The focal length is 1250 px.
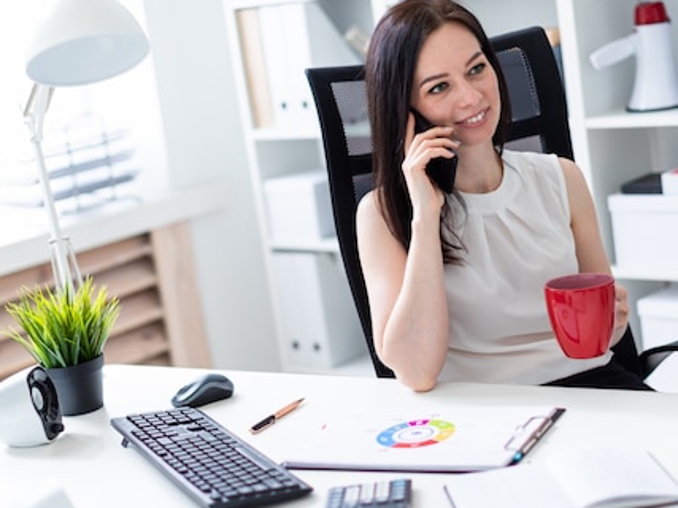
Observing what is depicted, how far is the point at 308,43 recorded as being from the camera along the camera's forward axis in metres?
3.44

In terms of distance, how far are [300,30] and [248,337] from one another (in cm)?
98

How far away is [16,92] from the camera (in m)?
3.50

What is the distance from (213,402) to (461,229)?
48 centimetres

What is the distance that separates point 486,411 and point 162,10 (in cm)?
222

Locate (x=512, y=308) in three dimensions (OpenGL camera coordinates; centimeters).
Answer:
(28, -9, -200)

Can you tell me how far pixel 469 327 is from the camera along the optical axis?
2008 mm

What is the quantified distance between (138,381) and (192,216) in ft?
5.08

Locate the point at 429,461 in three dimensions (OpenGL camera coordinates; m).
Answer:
(0.11, -0.25, -1.53)

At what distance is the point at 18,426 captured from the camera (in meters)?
1.87

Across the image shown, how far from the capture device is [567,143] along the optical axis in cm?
223

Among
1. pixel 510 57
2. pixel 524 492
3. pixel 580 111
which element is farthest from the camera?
pixel 580 111

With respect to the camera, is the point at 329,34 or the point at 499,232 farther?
the point at 329,34

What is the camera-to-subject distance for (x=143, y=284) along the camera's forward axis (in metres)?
3.51

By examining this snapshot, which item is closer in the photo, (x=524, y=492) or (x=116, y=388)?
(x=524, y=492)

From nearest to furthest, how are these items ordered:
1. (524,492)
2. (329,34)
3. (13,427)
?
(524,492) → (13,427) → (329,34)

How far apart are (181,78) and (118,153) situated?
12.2 inches

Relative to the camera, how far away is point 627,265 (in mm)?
3024

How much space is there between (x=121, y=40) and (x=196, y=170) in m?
1.59

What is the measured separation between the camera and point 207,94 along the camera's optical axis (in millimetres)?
3708

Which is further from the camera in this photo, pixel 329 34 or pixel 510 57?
pixel 329 34

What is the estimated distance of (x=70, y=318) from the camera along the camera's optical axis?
1.99 meters

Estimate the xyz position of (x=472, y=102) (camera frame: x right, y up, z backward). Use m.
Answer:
(0.21, 0.24, -1.94)
